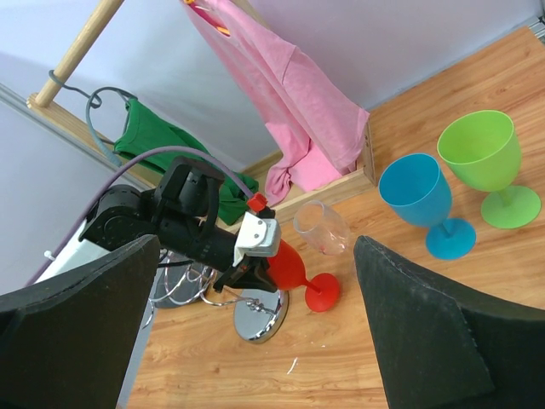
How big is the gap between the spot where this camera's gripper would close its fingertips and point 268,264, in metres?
0.352

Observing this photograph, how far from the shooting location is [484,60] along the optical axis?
0.679 meters

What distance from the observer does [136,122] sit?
799 mm

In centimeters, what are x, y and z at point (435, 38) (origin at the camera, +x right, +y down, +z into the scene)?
(36.6, -36.1, 72.5)

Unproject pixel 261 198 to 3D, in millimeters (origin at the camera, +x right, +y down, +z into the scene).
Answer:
(-10, -5, 412)

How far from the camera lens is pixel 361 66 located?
792mm

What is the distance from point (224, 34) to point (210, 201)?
330mm

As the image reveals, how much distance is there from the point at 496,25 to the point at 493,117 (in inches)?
17.29

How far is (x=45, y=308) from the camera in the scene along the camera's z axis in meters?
0.075

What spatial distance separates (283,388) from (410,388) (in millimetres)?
559

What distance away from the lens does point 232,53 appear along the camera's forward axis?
66.1 cm

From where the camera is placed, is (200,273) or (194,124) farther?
(194,124)

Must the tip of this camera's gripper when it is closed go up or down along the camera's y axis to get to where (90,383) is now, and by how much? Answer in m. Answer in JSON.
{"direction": "down", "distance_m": 0.033}

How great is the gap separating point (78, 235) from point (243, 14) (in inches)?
14.06

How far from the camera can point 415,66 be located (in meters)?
0.777

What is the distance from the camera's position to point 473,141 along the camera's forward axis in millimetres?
442

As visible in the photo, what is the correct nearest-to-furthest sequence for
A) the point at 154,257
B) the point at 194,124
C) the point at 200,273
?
the point at 154,257, the point at 200,273, the point at 194,124

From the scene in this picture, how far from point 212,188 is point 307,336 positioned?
1.155 ft

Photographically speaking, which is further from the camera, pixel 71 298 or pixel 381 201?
pixel 381 201

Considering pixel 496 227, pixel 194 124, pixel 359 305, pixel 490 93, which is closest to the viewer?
pixel 496 227

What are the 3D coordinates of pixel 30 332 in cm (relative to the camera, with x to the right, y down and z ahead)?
(-5.2, 2.8, 7.0)

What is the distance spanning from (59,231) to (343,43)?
924 millimetres

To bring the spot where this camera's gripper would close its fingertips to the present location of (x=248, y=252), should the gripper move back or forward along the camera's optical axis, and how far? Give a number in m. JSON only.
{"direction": "forward", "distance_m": 0.254}

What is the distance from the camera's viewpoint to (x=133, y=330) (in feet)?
0.406

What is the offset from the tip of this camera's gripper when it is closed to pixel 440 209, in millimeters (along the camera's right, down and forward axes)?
(227, -11, 277)

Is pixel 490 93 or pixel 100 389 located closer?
pixel 100 389

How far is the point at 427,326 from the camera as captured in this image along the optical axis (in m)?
0.084
